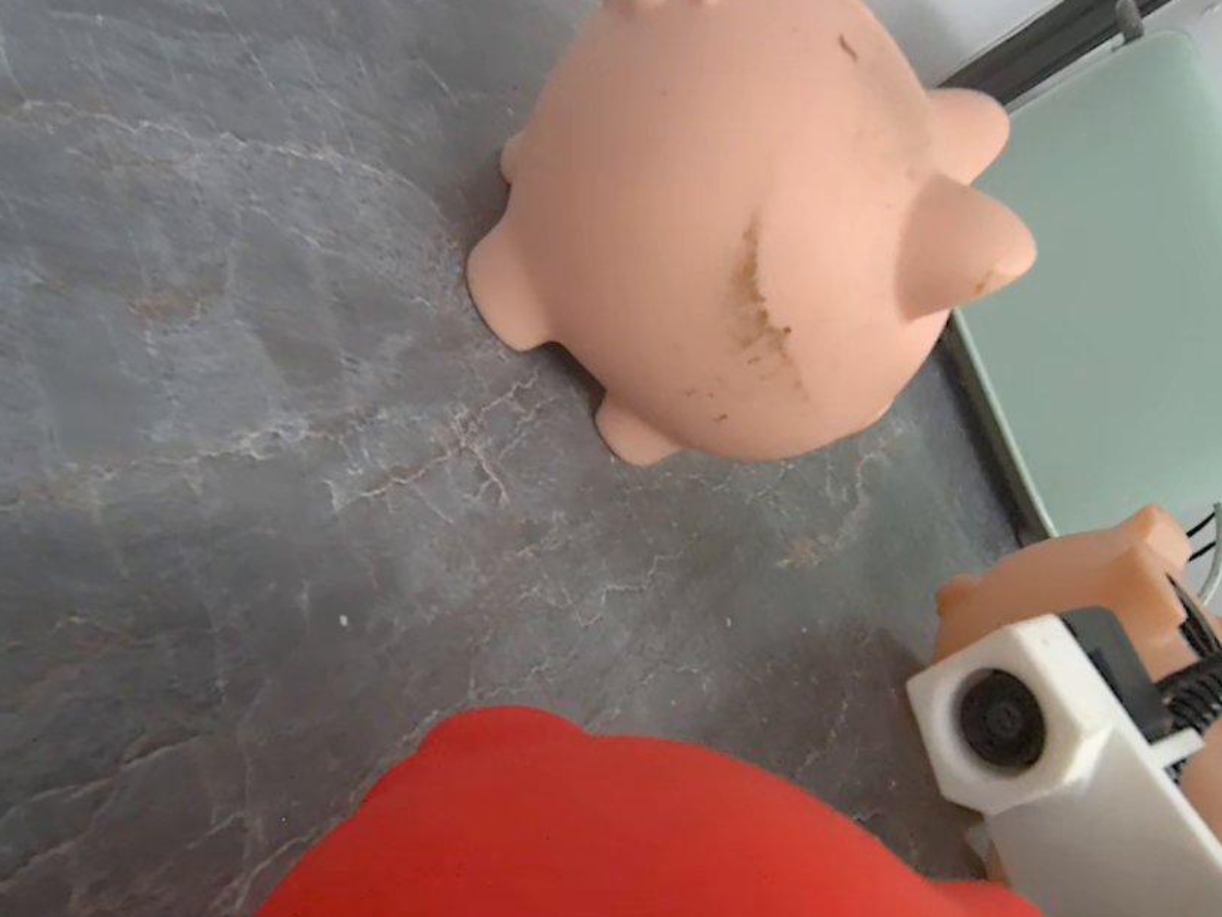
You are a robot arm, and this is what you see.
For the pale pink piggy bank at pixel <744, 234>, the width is 105 mm.
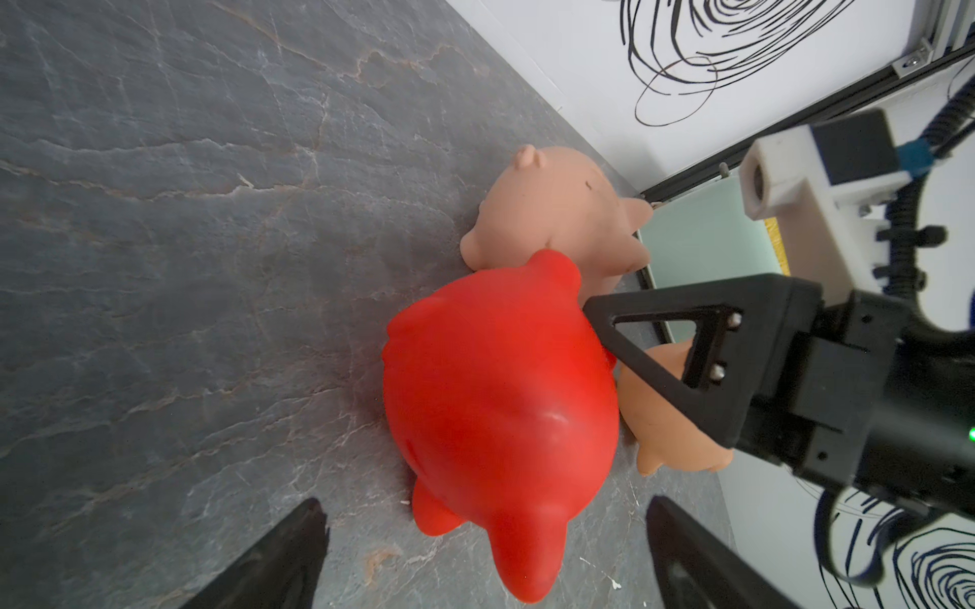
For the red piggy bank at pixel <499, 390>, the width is 86 mm.
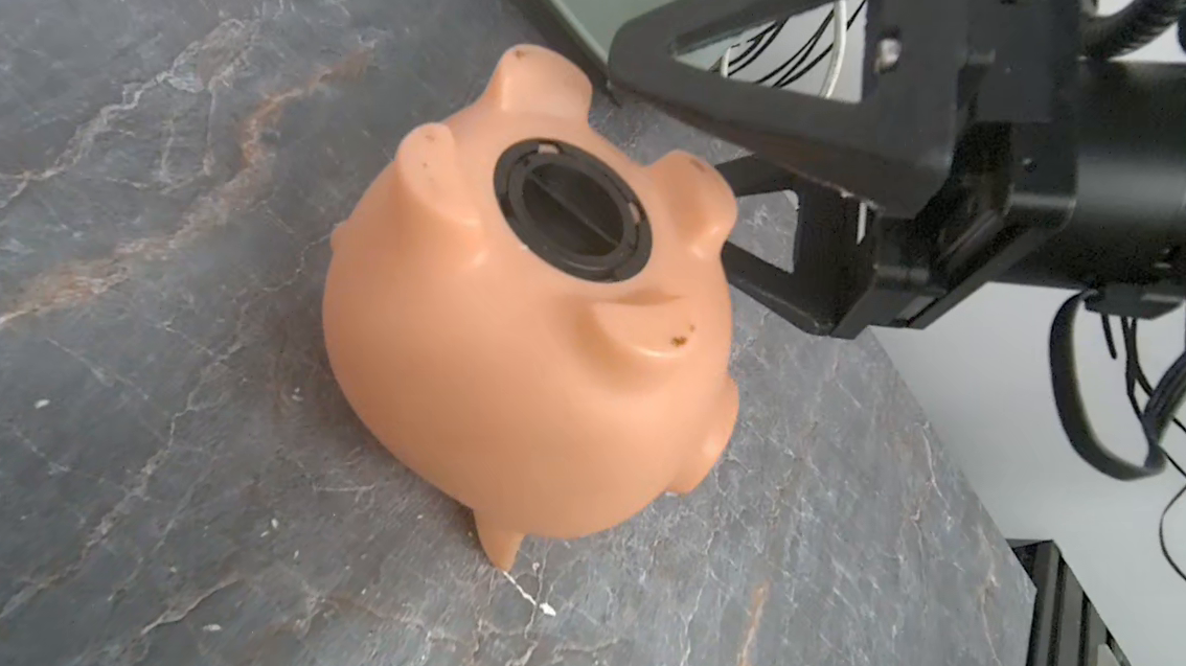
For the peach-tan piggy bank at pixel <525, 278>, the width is 110 mm.
